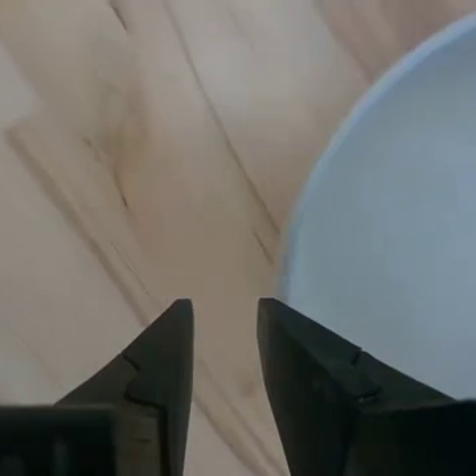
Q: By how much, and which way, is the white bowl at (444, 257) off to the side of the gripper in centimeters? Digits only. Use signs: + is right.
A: 9.7
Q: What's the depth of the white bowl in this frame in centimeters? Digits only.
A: 17.7
